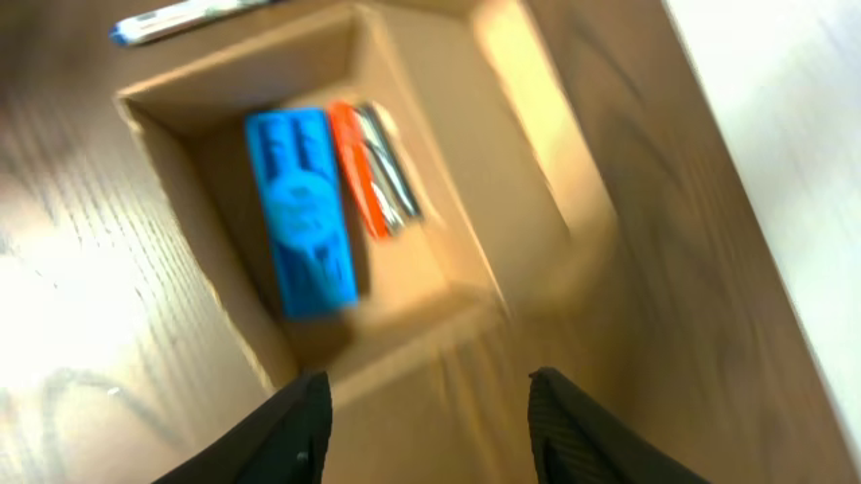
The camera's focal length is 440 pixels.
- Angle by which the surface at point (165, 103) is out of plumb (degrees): 0 degrees
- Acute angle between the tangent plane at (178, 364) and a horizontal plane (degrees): 0 degrees
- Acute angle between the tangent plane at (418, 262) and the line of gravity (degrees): 87 degrees
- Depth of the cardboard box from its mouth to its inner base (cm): 9.5 cm
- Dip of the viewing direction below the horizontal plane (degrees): 77 degrees
